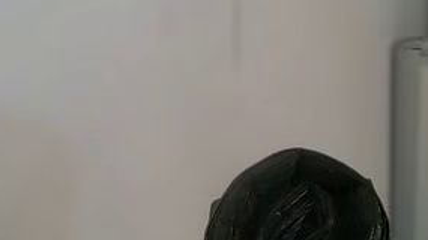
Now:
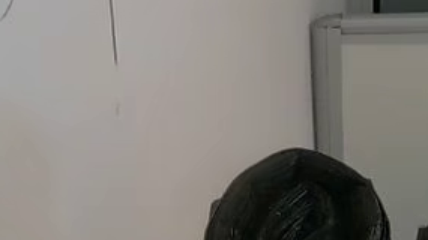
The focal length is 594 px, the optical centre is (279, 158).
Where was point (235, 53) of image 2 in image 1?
[325, 66]
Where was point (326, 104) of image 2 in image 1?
[403, 121]
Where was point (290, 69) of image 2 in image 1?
[371, 86]
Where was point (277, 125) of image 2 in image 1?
[357, 136]
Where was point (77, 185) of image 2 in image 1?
[201, 160]
